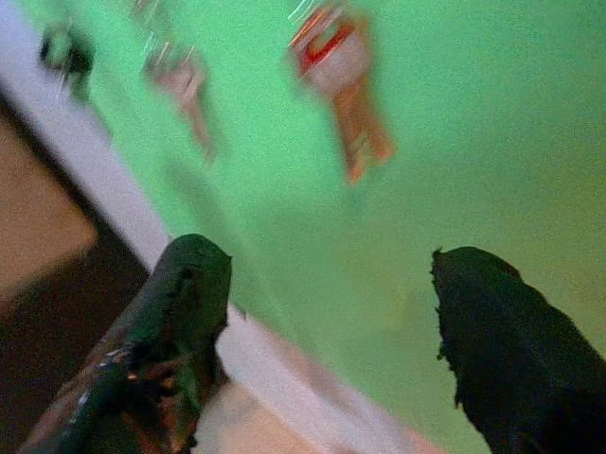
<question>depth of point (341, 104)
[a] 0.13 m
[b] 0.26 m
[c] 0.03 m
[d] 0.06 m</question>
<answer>a</answer>
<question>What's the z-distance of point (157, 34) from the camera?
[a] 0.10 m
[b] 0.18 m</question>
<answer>b</answer>
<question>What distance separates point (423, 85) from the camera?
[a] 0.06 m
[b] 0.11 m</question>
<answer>b</answer>
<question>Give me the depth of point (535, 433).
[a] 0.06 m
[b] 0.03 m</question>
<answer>a</answer>
